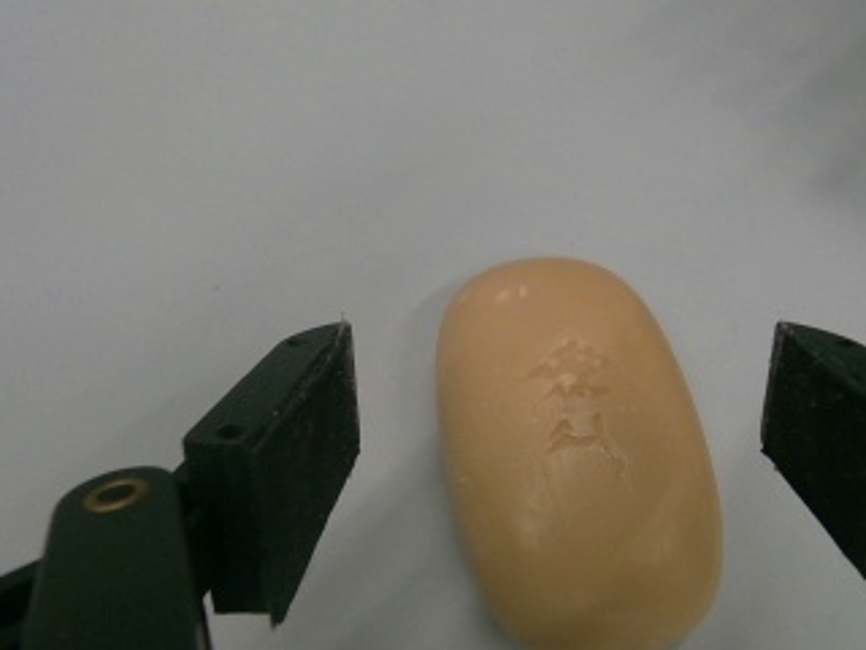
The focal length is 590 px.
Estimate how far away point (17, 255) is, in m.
0.158
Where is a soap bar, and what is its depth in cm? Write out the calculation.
Location: (577, 453)
Edges: (451, 489), (698, 427)
Apparent size = √((698 − 451)² + (489 − 427)²) = 255 px
Actual size ≈ 5.4 cm
Depth = focal length × actual size ÷ apparent size = 590 × 5.4 ÷ 255 = 12.5 cm
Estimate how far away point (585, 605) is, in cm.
10.9
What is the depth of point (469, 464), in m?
0.122
